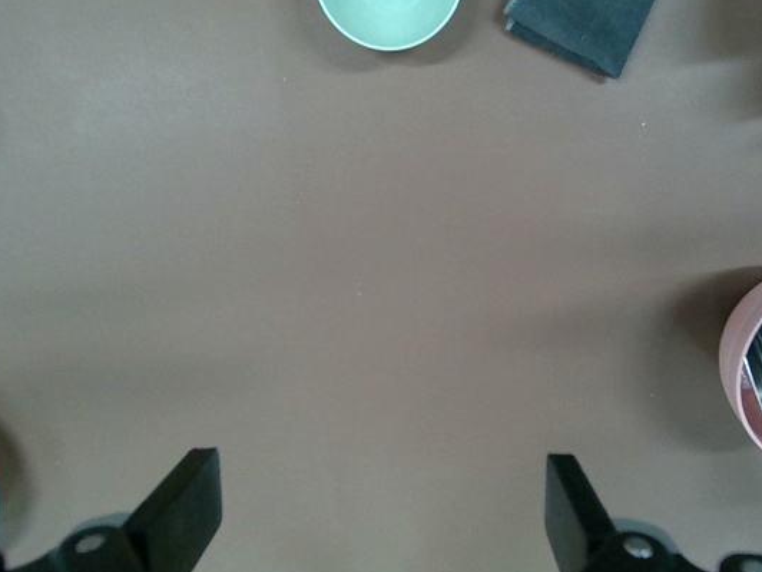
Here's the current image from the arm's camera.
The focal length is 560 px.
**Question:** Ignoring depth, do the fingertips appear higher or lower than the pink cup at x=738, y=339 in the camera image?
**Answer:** The fingertips are lower in the camera image.

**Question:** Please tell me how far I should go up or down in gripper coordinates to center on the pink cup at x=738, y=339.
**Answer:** The TCP, moving up or down in the gripper's frame to center on the pink cup at x=738, y=339, needs to go 46 millimetres down.

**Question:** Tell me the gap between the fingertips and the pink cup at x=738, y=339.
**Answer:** The fingertips are 437 millimetres from the pink cup at x=738, y=339.

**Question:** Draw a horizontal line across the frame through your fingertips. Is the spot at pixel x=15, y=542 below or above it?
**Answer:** In the frame, the spot at pixel x=15, y=542 is below the fingertips.

